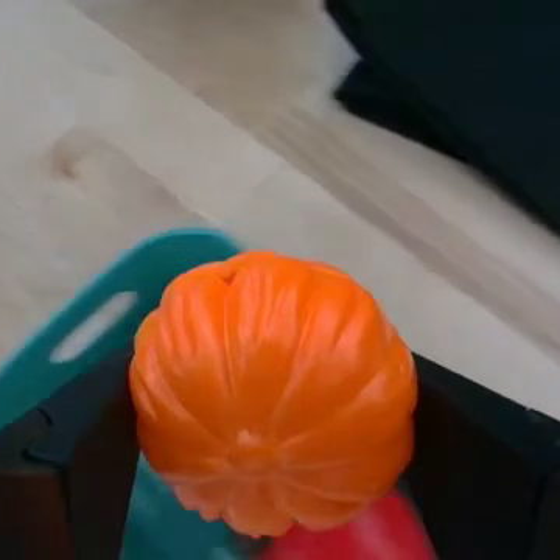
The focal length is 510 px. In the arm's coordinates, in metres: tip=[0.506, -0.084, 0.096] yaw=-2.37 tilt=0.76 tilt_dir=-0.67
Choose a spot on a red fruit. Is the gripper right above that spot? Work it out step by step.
Red fruit: pixel (388, 528)
Going straight down, the gripper lands at: (274, 372)
Error right in the picture ~ 0.027 m
Error up in the picture ~ -0.032 m
Picture right, in the arm's axes = (cos(yaw), sin(yaw)) = (cos(-2.37), sin(-2.37)) = (-0.717, -0.697)
Picture up, in the arm's axes = (-sin(yaw), cos(yaw)) = (0.697, -0.717)
Move = error right * picture right + error up * picture up = 0.027 * (-0.717, -0.697) + (-0.032) * (0.697, -0.717) = (-0.042, 0.004) m
New position = tip + move = (0.506, -0.084) + (-0.042, 0.004) = (0.464, -0.080) m
Length of the move = sqrt((-0.042)**2 + 0.004**2) = 0.042 m
Lined up (within 0.02 m)? 0.042 >= 0.02, so no
